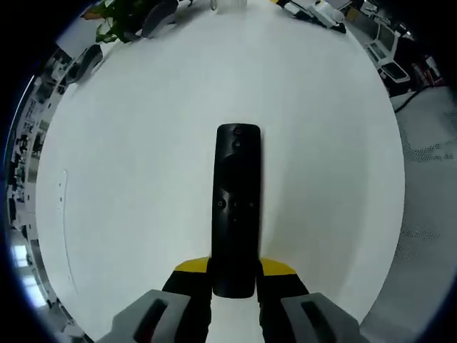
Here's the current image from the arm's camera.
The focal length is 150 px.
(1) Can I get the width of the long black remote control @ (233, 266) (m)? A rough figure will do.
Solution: roughly 0.04 metres
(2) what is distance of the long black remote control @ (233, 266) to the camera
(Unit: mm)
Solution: roughly 101 millimetres
